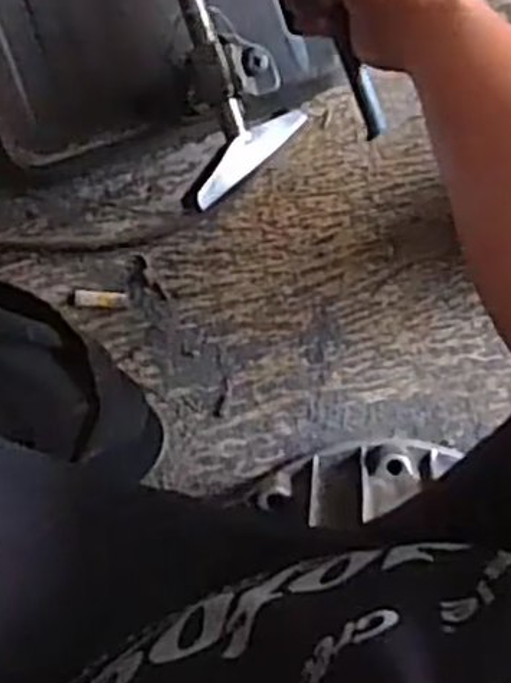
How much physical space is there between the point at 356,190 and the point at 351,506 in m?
0.239

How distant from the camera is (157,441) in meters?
0.741

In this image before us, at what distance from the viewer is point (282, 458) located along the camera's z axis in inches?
29.22

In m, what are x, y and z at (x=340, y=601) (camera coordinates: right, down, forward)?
(0.026, 0.078, 0.277)

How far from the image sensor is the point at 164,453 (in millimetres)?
751

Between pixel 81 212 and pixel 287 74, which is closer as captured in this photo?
pixel 287 74

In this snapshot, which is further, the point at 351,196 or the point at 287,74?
the point at 351,196

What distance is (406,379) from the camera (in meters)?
0.723

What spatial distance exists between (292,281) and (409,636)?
1.630 ft

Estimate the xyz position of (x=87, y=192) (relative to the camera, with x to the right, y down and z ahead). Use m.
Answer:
(-0.129, -0.116, 0.718)

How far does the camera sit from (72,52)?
638 mm

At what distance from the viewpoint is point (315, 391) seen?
2.402 feet

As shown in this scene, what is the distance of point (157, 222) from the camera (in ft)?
2.346

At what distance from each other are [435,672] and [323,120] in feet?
1.747

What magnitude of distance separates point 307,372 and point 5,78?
310mm

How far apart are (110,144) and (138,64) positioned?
59 mm

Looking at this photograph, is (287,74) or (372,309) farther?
(372,309)

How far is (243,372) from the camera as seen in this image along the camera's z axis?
2.409ft

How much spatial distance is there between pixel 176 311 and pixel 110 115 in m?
0.165

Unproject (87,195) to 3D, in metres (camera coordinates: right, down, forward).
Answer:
(-0.129, -0.114, 0.719)

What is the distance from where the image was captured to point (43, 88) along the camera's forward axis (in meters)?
0.646
